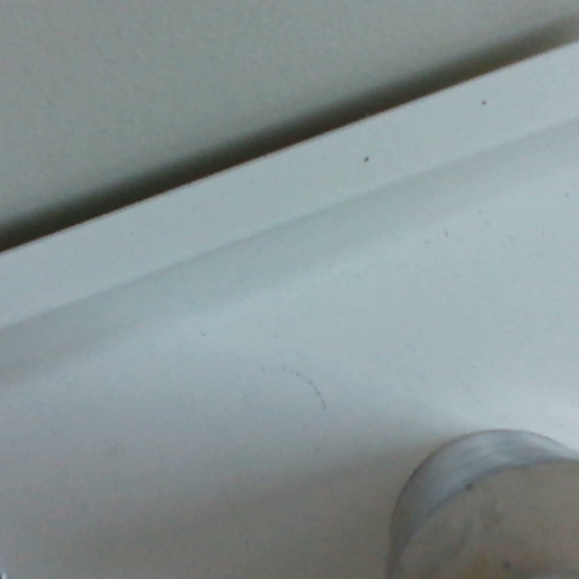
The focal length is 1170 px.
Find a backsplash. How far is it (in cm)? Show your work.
Position in the image: (282, 205)
Endpoints: (174, 189), (197, 255)
Size in the image = √((197 − 174)² + (255 − 189)²) = 70 px
Real size ≈ 1.7 cm
Depth = focal length × real size ÷ size in the image = 1170 × 1.7 ÷ 70 = 28.4 cm
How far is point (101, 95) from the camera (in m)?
0.230
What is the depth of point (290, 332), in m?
0.328
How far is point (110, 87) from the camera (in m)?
0.228
